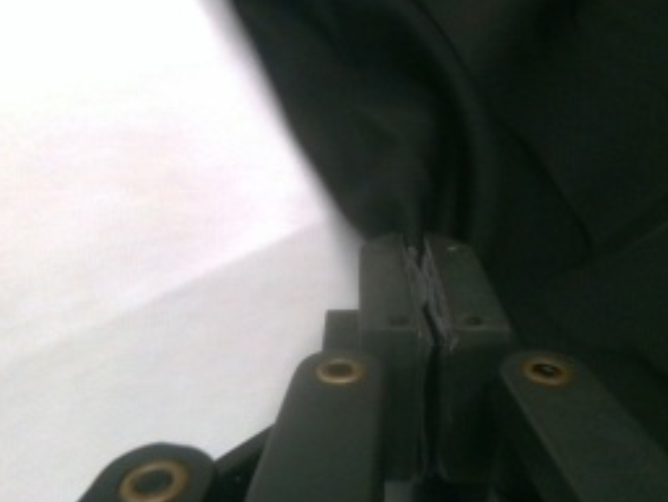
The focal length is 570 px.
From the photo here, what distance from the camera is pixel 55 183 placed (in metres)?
0.120

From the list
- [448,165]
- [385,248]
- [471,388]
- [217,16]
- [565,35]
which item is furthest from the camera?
[565,35]

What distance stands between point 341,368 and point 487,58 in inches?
4.46

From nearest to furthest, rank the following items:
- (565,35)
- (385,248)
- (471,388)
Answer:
(471,388) < (385,248) < (565,35)

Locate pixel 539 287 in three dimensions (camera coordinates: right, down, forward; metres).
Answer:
(0.044, 0.008, 0.120)

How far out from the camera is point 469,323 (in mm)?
76

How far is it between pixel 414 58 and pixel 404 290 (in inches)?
2.72

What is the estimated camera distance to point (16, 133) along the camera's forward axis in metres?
0.123

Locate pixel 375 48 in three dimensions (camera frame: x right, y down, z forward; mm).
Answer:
(10, -47, 130)

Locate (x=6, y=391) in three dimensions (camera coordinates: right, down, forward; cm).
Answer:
(-5.8, 2.5, 10.1)

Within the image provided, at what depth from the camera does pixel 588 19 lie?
0.586 ft

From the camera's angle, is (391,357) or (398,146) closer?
(391,357)

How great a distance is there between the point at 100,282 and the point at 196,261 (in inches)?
0.74

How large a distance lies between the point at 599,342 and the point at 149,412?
0.295ft

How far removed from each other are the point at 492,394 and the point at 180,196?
0.263 feet

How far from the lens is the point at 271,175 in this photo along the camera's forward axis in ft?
0.430

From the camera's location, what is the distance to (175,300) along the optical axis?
0.114 m

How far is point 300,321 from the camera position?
117mm

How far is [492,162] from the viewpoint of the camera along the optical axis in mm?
123

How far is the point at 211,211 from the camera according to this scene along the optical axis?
124 millimetres

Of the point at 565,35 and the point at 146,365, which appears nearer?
the point at 146,365

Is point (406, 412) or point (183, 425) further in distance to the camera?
point (183, 425)

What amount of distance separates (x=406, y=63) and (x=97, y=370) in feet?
0.304
